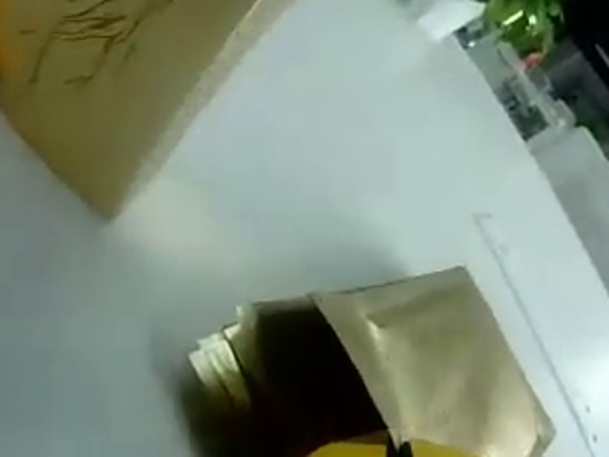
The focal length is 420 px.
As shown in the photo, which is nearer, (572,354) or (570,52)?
(572,354)

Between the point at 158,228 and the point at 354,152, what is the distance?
0.570ft

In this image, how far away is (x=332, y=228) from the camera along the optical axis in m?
0.234

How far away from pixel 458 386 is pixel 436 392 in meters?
0.017

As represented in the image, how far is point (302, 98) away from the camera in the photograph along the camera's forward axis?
28.7cm

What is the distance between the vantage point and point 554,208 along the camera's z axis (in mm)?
758

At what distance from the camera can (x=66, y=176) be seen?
0.136m

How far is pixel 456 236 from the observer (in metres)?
0.340

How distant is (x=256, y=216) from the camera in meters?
0.199

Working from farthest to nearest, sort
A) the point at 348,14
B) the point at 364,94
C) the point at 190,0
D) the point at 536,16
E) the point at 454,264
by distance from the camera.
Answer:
the point at 536,16
the point at 348,14
the point at 364,94
the point at 454,264
the point at 190,0

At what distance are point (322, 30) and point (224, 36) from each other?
327mm

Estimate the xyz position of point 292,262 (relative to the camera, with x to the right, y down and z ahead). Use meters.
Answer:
(-0.006, 0.016, 0.199)

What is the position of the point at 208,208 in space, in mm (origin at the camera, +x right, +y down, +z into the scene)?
(-42, -9, 182)

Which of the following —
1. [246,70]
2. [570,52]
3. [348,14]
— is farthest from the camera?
[570,52]

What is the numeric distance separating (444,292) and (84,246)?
0.160 m

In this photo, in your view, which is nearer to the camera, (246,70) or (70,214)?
(70,214)

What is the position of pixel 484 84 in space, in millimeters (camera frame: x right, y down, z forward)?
(432, -365, 947)

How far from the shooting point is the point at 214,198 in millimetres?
187

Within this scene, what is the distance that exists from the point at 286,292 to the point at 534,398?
15.0 cm

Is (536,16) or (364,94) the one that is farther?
(536,16)

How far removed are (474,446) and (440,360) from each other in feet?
0.129

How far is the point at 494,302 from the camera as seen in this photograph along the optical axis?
0.326 m

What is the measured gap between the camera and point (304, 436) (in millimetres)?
125
